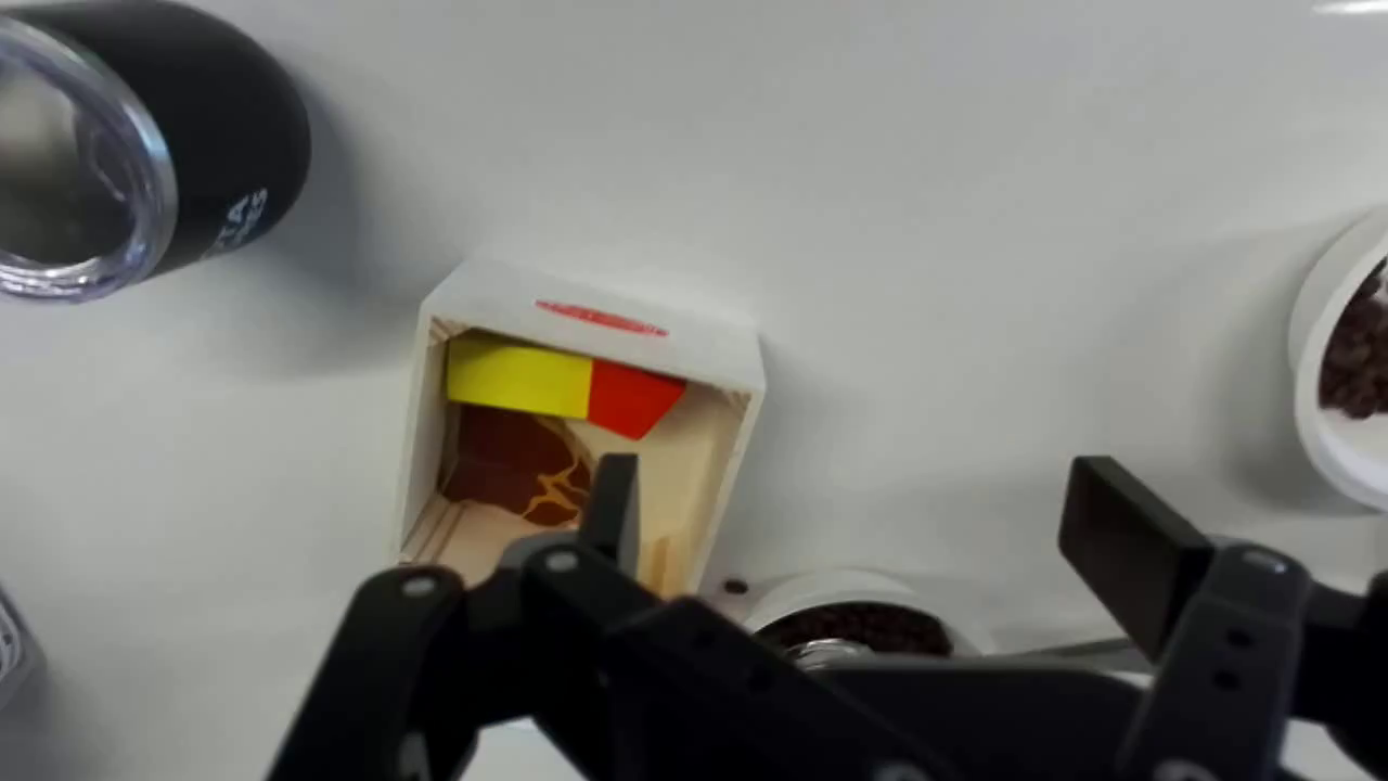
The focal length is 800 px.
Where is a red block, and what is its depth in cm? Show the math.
Position in the image: (633, 394)
Opposite edges: (590, 392), (666, 412)
Size in the image = √((666 - 590)² + (412 - 392)²) = 79 px
Actual size ≈ 3.4 cm
Distance = focal length · actual size / size in the image = 800 · 3.4 / 79 = 34.4 cm
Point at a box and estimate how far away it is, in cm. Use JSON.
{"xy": [513, 302], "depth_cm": 30.7}
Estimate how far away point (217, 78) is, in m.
0.253
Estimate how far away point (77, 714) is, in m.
0.459
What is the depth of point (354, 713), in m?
0.086
